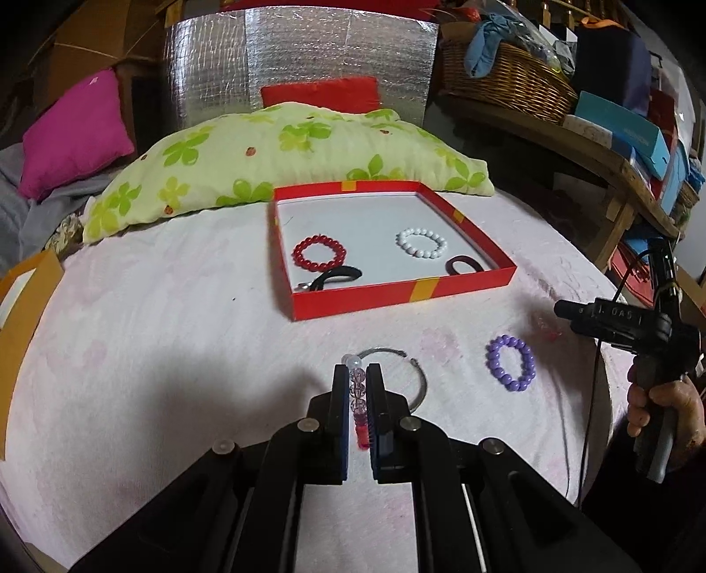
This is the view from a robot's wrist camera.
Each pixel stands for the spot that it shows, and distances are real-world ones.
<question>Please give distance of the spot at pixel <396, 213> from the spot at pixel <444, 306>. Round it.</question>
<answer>0.20 m</answer>
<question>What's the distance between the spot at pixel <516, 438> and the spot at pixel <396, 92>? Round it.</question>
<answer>1.11 m</answer>
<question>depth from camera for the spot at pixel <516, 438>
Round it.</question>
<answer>0.17 m</answer>
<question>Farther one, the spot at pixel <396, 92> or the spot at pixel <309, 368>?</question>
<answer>the spot at pixel <396, 92></answer>
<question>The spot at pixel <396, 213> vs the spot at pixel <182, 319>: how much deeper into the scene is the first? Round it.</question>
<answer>0.17 m</answer>
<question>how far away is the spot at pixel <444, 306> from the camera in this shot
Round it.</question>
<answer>0.27 m</answer>
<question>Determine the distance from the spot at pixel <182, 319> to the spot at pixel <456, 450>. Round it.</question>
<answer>0.26 m</answer>
